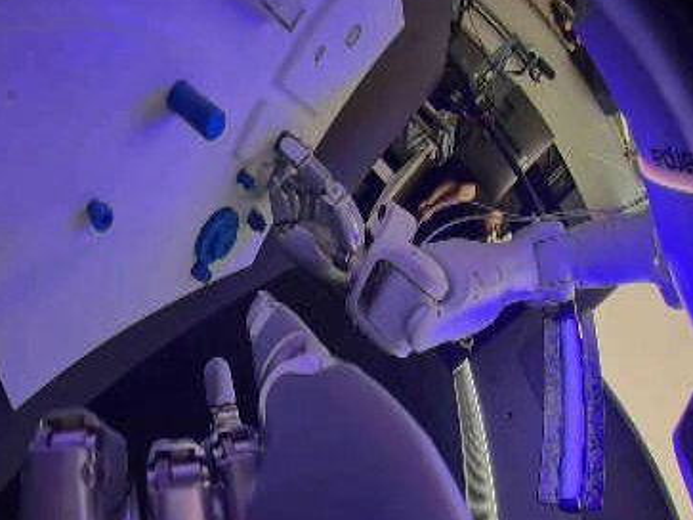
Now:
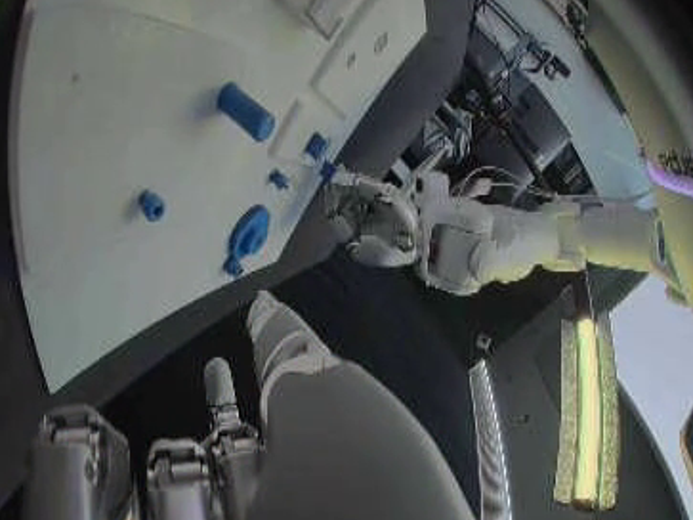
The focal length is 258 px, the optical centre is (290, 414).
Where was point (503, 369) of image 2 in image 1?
[486, 370]
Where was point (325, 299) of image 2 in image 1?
[307, 303]
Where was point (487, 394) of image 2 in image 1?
[472, 396]
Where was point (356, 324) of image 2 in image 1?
[338, 327]
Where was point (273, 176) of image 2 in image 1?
[240, 177]
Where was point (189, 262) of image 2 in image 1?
[151, 270]
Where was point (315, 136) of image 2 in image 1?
[284, 135]
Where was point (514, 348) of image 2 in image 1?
[497, 349]
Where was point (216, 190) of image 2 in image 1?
[175, 193]
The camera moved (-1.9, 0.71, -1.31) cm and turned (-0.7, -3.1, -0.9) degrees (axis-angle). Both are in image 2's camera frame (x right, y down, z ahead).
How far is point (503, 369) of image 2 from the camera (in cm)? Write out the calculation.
In image 1: (486, 370)
Lens distortion: too large to triangulate
Depth ~ 219.3 cm
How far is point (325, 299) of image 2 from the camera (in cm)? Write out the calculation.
In image 1: (307, 303)
Lens distortion: too large to triangulate
Depth ~ 141.5 cm
